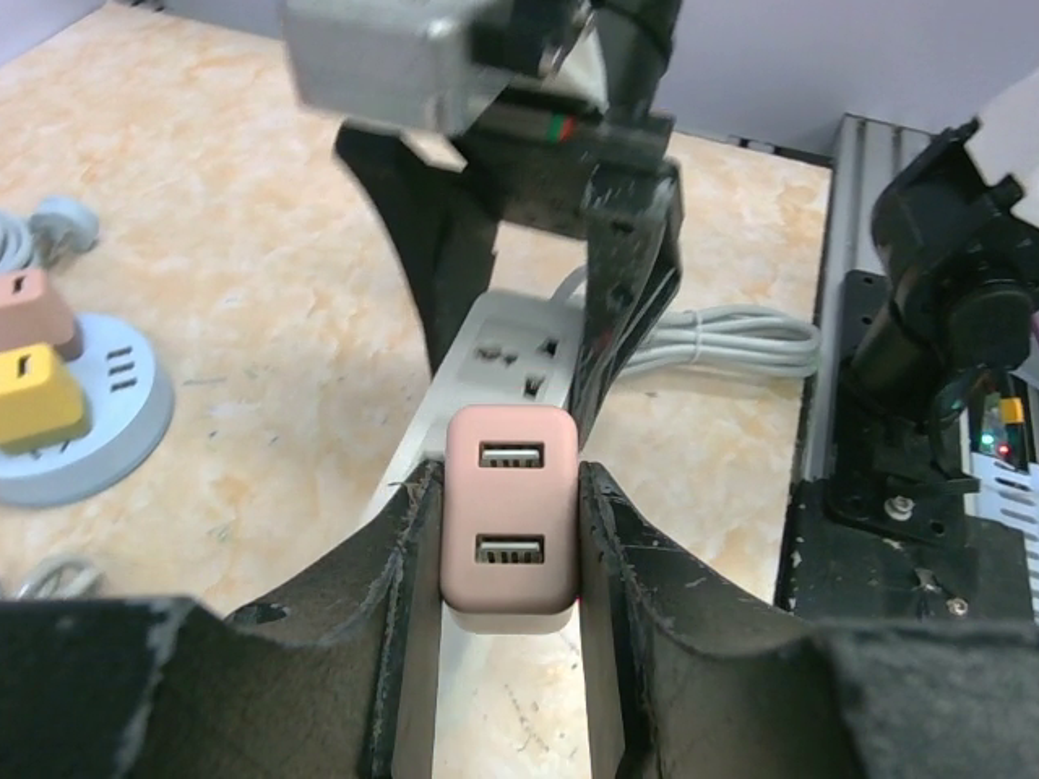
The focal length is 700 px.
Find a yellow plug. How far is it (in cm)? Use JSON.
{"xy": [17, 388], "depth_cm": 30.7}
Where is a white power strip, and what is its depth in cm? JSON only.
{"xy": [508, 364], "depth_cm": 25.6}
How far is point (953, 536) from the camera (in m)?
0.354
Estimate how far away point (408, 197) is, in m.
0.213
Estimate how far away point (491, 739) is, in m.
0.297
